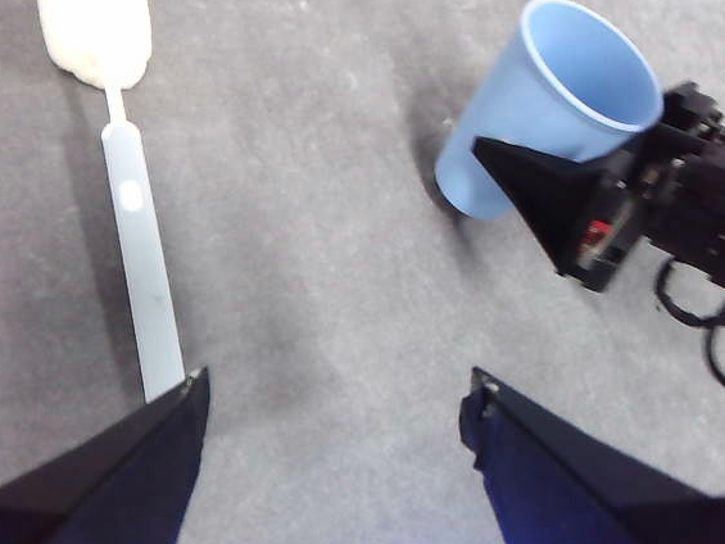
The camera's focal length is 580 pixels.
Question: Which direction, left or right, do you sweep the cup to get it closer to the gripper, as the camera sees it?
Answer: left

Question: To push the cup off the nearer of the photo's left and right edges, which side of it do I poke, left or right?
Answer: left

